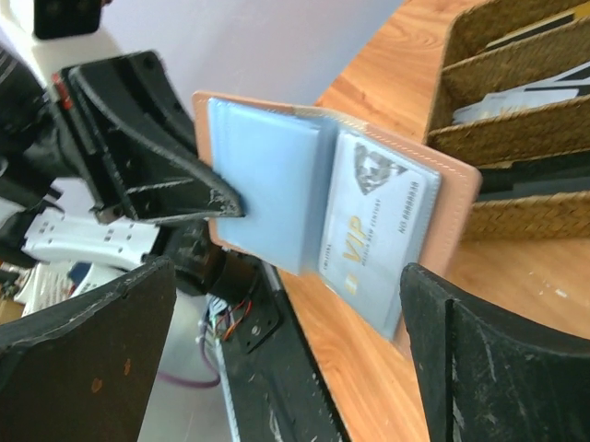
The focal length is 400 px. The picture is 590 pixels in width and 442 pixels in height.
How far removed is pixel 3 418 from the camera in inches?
2.59

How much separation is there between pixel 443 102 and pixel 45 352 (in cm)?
41.5

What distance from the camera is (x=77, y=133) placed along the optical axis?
0.775ft

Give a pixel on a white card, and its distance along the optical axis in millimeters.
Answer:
(374, 216), 179 millimeters

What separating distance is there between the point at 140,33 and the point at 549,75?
22.56 inches

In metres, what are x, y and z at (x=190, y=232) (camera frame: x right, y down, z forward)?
(-0.125, 0.014, 0.476)

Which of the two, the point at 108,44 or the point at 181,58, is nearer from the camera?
the point at 108,44

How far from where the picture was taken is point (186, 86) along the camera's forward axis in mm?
684

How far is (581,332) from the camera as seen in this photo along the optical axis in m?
0.266

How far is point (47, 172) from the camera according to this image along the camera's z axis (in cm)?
32.4

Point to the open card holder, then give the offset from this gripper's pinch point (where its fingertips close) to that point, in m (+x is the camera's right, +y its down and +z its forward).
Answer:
(271, 180), offset (-0.009, -0.039, 0.061)

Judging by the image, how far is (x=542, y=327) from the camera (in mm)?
83

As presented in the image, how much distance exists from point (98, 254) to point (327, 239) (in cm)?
36.9

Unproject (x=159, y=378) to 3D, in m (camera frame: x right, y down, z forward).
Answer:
(-0.206, 0.241, 0.608)

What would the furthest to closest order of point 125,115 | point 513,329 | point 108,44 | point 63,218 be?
1. point 63,218
2. point 108,44
3. point 125,115
4. point 513,329

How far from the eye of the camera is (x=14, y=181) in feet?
1.063

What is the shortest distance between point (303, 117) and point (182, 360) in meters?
0.509

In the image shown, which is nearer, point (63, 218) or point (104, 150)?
point (104, 150)

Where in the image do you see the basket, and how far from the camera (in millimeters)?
[561,214], 272 millimeters

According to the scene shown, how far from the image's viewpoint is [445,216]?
0.505 feet
